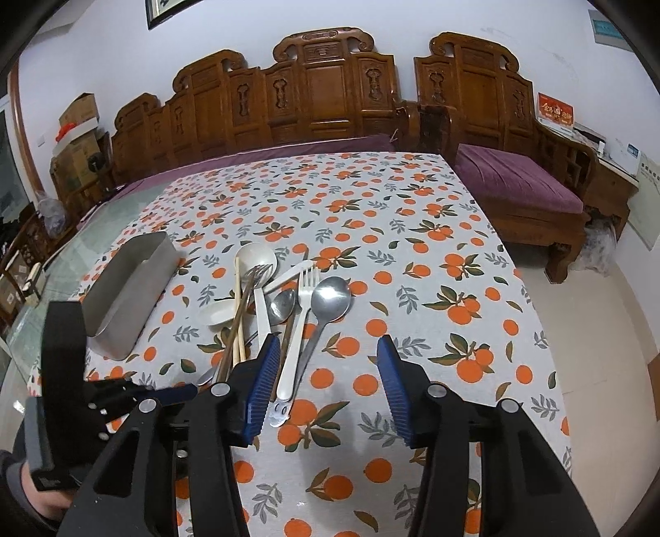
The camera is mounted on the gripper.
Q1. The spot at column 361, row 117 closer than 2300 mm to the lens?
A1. Yes

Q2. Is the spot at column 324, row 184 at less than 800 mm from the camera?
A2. Yes

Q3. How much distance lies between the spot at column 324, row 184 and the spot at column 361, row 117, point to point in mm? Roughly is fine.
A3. 864 mm

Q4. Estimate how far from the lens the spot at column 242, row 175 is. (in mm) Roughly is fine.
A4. 611 mm

